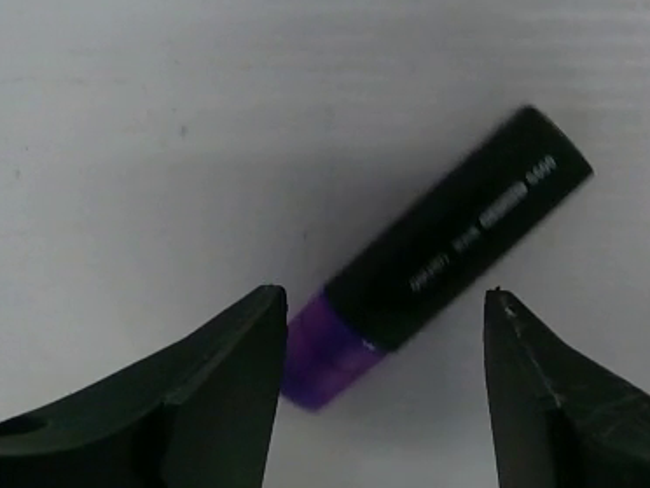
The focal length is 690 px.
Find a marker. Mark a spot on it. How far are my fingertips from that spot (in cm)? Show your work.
Where the fingertips would meet: at (381, 304), depth ≈ 14.9 cm
Marker: at (507, 186), depth ≈ 16.5 cm
Ahead = object depth − fingertip depth = 16.5 − 14.9 = 1.6 cm
Right of the fingertips ≈ 3.0 cm
Down from the fingertips ≈ -2.7 cm
Distance = √(ahead² + right² + down²) = √(1.6² + 3.0² + (-2.7)²) = 4.3 cm
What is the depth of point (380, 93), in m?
0.169
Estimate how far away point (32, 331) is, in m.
0.209
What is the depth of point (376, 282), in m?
0.177
